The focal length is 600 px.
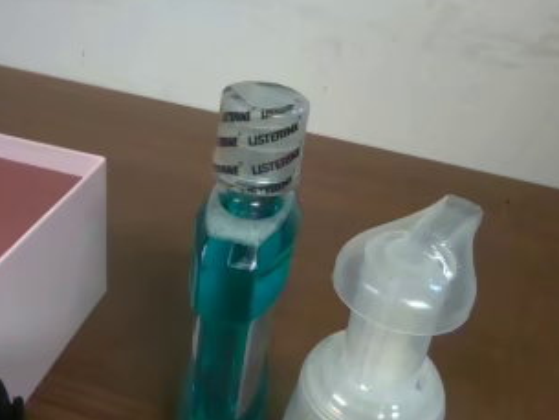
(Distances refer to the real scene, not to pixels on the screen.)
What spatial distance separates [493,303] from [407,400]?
0.289 metres

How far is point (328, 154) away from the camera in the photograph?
59.8 cm

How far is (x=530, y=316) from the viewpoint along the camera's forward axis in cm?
41.5

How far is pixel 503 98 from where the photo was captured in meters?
0.581

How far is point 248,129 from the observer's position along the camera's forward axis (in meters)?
0.200

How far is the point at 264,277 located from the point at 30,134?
0.410 meters

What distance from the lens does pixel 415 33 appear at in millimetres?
569

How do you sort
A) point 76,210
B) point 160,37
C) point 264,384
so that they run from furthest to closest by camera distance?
point 160,37
point 76,210
point 264,384

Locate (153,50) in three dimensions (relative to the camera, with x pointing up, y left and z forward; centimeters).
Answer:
(16.9, 13.4, 63.1)

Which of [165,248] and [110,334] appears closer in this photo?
[110,334]

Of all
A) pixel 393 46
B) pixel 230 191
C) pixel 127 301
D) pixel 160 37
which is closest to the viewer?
pixel 230 191

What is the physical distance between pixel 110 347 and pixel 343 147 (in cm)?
35.4

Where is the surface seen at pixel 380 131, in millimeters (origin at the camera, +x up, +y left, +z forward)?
(83, -107, 624)

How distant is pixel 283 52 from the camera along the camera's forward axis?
0.604 meters

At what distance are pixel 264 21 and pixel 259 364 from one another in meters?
0.427

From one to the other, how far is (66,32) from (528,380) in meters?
0.558

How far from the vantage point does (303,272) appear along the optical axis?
16.55 inches

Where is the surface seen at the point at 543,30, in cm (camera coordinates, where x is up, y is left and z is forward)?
(16.8, -24.8, 54.3)

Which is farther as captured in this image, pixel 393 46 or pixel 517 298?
pixel 393 46

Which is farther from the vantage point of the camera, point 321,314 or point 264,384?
point 321,314

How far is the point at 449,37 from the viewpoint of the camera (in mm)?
564

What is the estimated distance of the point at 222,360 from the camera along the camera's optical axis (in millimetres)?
232

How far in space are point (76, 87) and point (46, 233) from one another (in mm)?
417
